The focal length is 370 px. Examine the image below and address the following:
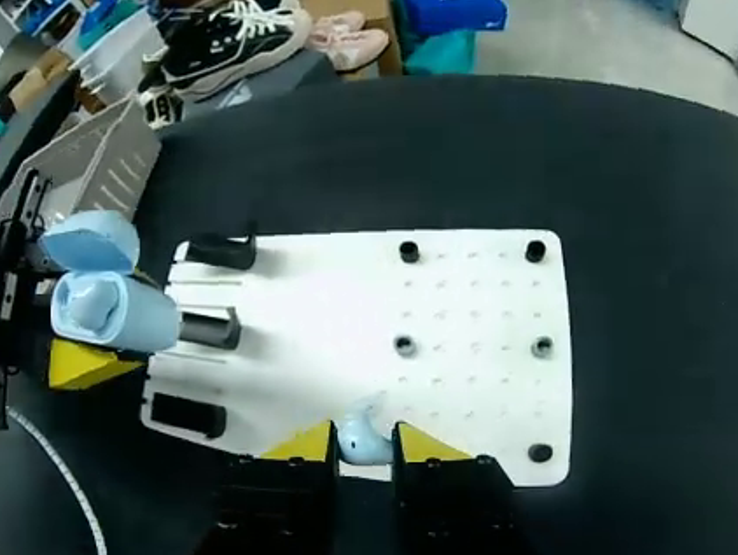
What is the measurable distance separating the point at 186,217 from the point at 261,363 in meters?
0.175

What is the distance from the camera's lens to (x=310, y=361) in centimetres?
22.5

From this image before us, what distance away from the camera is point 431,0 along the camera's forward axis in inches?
37.63

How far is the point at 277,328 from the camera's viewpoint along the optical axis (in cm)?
23.9

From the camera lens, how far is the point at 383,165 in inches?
11.20

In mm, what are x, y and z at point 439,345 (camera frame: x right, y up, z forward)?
(42, -40, 211)

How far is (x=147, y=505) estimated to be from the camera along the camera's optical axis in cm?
21.2

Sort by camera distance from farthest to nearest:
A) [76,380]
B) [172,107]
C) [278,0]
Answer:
1. [172,107]
2. [278,0]
3. [76,380]

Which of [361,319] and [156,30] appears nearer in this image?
[361,319]

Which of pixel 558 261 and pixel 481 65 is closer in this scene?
pixel 558 261

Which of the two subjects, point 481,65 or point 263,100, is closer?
point 263,100

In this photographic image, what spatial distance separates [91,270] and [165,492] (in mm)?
213

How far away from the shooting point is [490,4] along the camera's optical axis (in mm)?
940

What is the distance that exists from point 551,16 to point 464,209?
6.900ft

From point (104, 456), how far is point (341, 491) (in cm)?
22.3

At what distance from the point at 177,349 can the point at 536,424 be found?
0.823 feet

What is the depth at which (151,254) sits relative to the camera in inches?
12.22

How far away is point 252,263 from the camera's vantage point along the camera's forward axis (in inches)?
10.09

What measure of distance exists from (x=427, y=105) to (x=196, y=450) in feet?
1.113

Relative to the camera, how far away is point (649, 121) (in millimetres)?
248

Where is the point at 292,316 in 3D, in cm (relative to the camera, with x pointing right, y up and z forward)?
(-5.0, -2.5, 24.0)

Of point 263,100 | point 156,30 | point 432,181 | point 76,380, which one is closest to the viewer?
point 76,380

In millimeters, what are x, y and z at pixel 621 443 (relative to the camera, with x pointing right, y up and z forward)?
(153, -99, 168)
